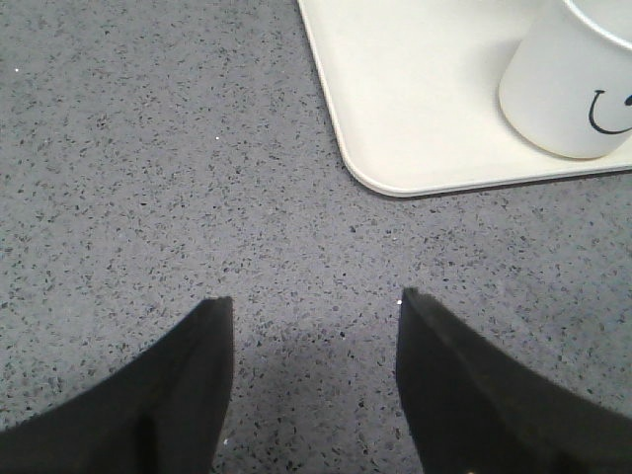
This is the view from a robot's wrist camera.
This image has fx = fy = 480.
Farther one, the spot at (588, 111) or the spot at (490, 24)? Answer: the spot at (490, 24)
Who is nearer to the camera, the spot at (174, 404) or the spot at (312, 129)? Answer: the spot at (174, 404)
If you stretched a string from the spot at (312, 129) straight to the spot at (174, 404), how long would it be? Answer: roughly 24.0 cm
Range to the spot at (339, 212)? Answer: roughly 27.4 cm
Is the spot at (430, 344) out past 20 cm from the camera? Answer: no
I'm wondering how far the spot at (490, 24) is from the spot at (339, 212). Answer: roughly 21.3 cm
